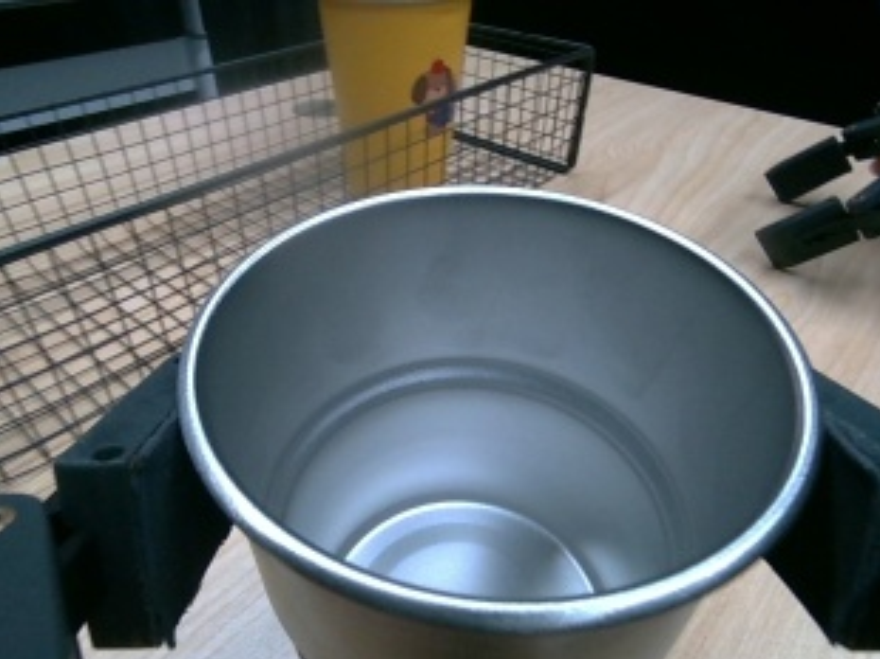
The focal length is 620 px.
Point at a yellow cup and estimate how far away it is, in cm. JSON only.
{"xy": [396, 38], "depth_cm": 29.6}
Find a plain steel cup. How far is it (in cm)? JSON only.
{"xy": [501, 399], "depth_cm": 11.7}
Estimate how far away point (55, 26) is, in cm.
172.7
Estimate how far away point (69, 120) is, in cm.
178.6
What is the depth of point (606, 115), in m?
0.504
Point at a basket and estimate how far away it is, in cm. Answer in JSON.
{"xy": [132, 177], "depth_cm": 39.8}
